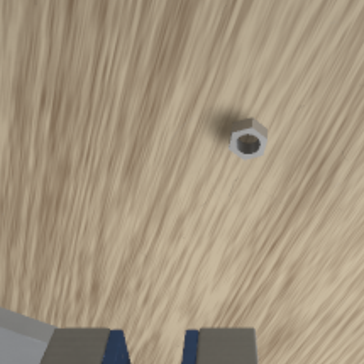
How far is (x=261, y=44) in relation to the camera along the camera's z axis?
17.5 cm

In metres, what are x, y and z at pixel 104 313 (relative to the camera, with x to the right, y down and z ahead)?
(-0.039, 0.068, 0.281)

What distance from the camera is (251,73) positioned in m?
0.182

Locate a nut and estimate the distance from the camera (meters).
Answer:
(244, 148), 0.198 meters

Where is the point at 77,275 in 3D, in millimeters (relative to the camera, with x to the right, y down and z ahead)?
(-49, 44, 262)

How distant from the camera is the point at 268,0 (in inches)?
6.51

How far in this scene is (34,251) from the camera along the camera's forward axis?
255mm

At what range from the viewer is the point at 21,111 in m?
0.205

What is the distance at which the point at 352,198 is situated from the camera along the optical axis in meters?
0.212

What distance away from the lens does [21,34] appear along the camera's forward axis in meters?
0.185

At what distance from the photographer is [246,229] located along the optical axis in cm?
23.0
